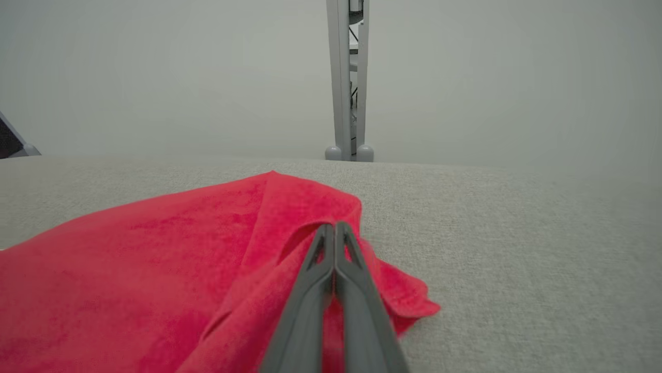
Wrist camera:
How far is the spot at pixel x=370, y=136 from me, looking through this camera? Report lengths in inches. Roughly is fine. 22 in
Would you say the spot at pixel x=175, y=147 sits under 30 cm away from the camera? no
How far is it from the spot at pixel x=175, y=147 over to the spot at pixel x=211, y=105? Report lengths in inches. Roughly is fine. 7 in
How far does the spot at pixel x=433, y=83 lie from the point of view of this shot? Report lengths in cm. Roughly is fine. 48 cm
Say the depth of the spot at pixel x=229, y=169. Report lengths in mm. 295 mm
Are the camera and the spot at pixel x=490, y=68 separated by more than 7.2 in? yes
